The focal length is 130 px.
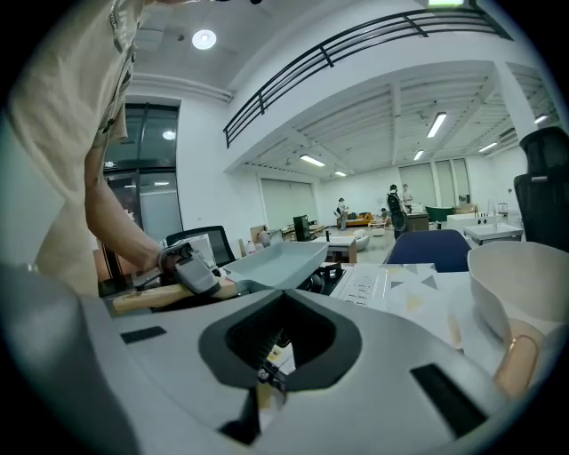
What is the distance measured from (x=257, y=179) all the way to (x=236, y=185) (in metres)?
0.760

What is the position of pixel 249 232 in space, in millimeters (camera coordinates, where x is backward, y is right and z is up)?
(-3743, -1001, -278)

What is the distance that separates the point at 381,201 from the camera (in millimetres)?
4528

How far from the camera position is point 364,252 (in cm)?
281.4

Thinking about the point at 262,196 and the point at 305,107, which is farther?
the point at 262,196

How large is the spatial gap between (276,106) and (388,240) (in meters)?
4.118

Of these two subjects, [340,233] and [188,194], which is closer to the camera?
[188,194]

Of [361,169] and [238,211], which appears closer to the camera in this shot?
[238,211]

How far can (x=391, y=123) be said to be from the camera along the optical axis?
75.83 inches

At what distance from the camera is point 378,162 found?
402.6cm

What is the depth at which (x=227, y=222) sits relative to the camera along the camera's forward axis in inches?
129.54

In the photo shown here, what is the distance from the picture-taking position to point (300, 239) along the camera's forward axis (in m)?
4.555

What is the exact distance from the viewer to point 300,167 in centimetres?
455.1

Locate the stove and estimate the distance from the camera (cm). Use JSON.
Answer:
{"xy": [369, 285], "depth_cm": 19.0}

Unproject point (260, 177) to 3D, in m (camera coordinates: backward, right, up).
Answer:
(-4.145, -0.755, 1.460)

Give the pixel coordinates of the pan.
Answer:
[276, 260]

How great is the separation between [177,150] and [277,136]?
237.5 cm

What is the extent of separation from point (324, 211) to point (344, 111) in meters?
4.308

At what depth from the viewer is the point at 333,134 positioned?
259.3 cm
